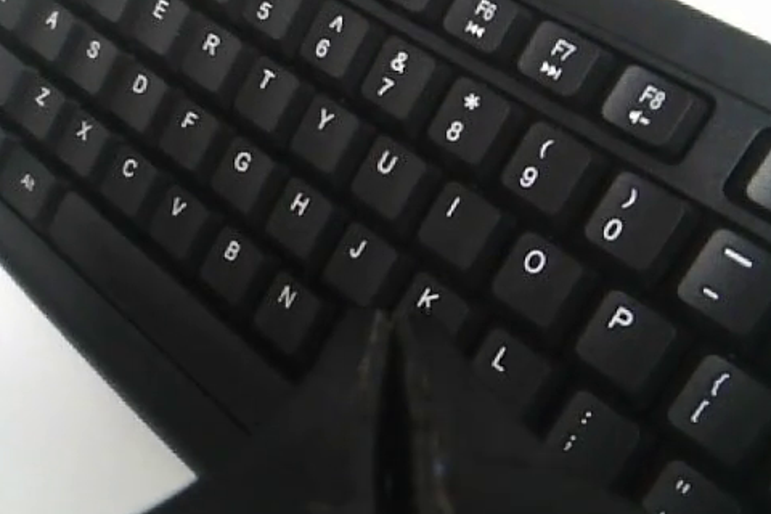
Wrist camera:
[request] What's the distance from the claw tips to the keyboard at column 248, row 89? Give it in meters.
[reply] 0.094 m
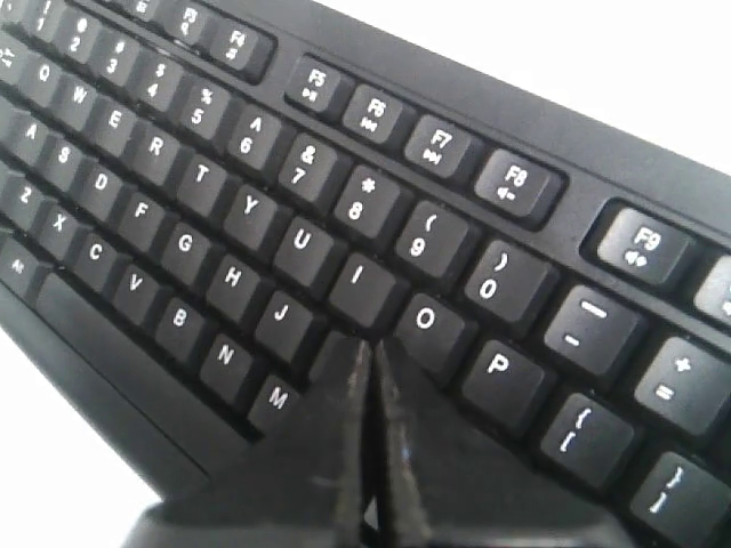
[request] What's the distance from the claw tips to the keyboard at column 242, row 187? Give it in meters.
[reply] 0.070 m
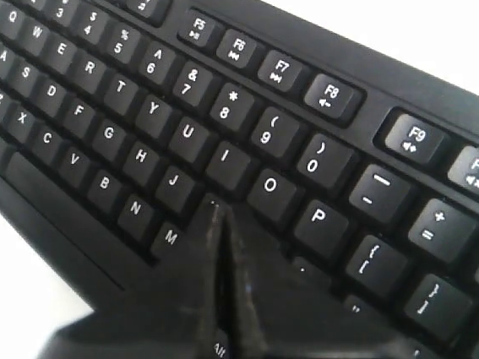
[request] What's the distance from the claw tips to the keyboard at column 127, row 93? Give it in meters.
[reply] 0.084 m
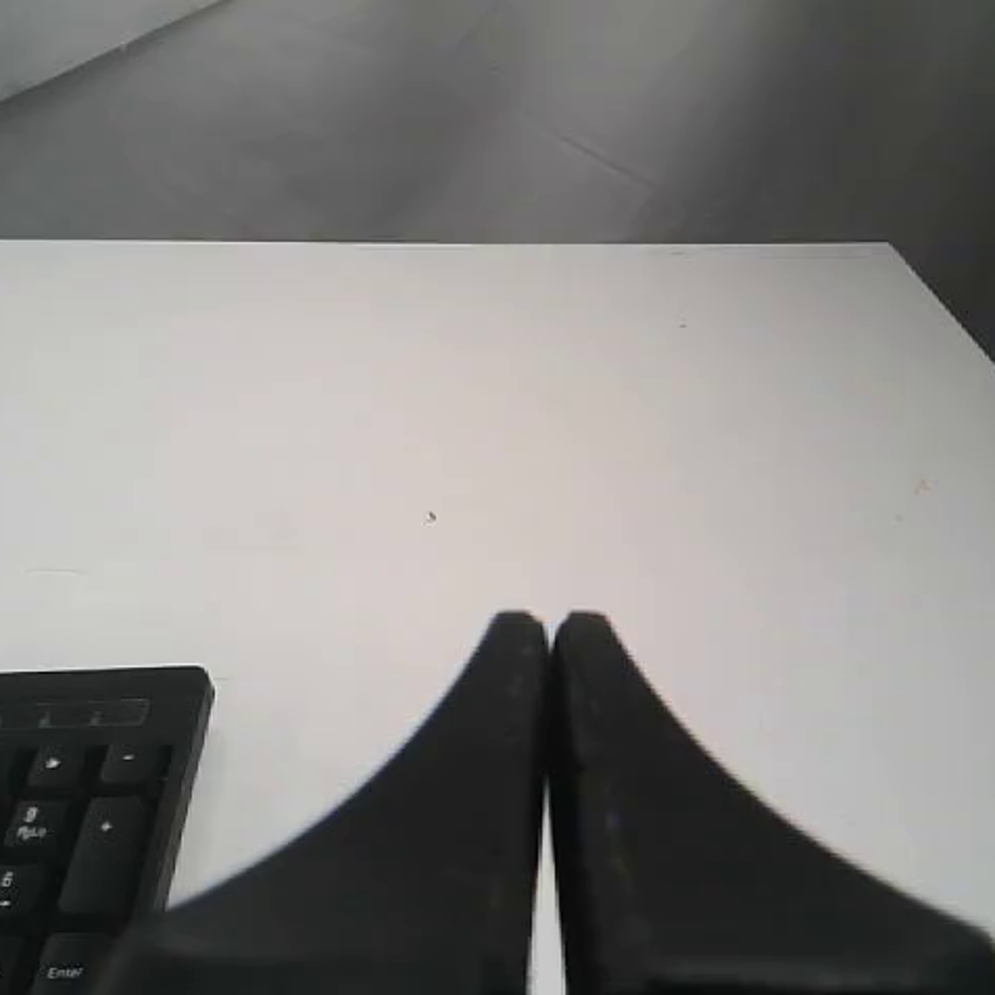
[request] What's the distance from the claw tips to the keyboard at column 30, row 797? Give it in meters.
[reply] 0.228 m
